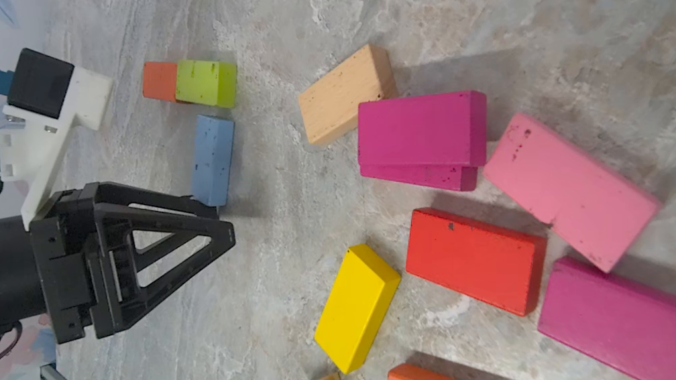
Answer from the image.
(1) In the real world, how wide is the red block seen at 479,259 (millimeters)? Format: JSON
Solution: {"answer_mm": 32}
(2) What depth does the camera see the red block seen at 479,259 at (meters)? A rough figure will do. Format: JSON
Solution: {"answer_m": 0.20}
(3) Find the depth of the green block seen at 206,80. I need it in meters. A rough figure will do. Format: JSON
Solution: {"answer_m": 0.33}
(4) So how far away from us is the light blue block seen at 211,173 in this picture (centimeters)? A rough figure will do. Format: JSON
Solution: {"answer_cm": 33}
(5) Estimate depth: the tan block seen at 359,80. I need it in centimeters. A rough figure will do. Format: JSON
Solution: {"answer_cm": 24}
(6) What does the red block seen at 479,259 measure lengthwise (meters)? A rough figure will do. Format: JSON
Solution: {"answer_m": 0.06}
